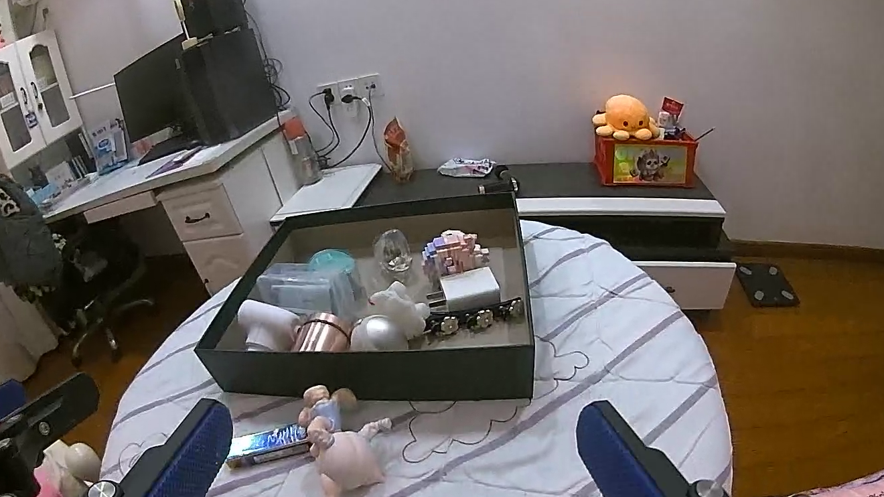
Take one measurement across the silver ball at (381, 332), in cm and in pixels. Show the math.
Actual size ≈ 4.0 cm
Endpoints: (351, 334), (402, 332)
Apparent size = √((402 - 351)² + (334 - 332)²) = 51 px
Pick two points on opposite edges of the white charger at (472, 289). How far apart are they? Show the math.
Actual size ≈ 4.9 cm
Endpoints: (444, 295), (497, 284)
Apparent size = √((497 - 444)² + (295 - 284)²) = 54 px
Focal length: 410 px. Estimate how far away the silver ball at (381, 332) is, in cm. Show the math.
Distance = focal length · actual size / apparent size = 410 · 4.0 / 51 = 32.2 cm
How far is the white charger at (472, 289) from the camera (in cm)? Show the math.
Distance = focal length · actual size / apparent size = 410 · 4.9 / 54 = 37.2 cm
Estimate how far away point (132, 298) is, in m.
1.96
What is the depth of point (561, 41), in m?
1.10
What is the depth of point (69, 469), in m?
0.49
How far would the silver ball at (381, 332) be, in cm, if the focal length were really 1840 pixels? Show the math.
Distance = focal length · actual size / apparent size = 1840 · 4.0 / 51 = 144.3 cm
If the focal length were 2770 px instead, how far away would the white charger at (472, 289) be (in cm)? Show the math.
Distance = focal length · actual size / apparent size = 2770 · 4.9 / 54 = 251.4 cm
